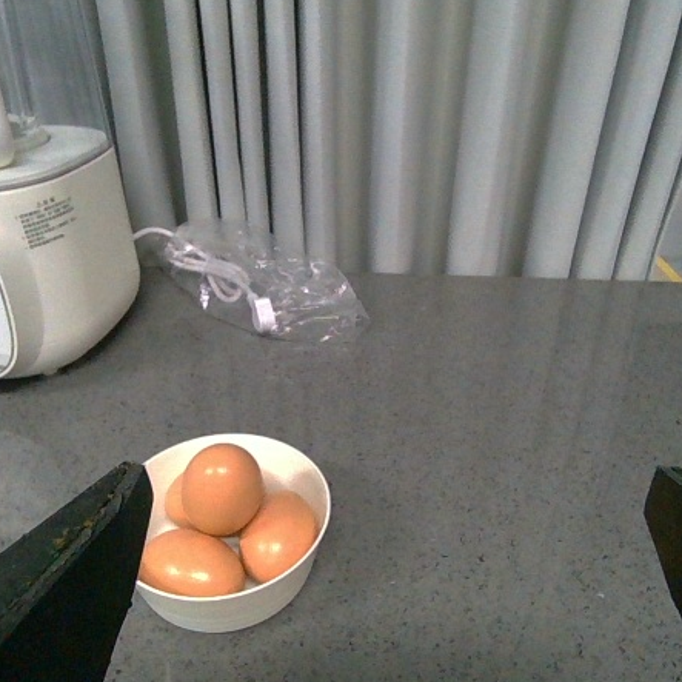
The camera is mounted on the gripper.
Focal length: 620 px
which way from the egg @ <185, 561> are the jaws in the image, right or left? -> right
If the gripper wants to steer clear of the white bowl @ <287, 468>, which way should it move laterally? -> right
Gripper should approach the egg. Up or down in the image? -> down
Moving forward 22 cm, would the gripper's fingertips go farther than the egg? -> yes
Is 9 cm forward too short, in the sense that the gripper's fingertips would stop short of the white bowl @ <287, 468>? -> yes
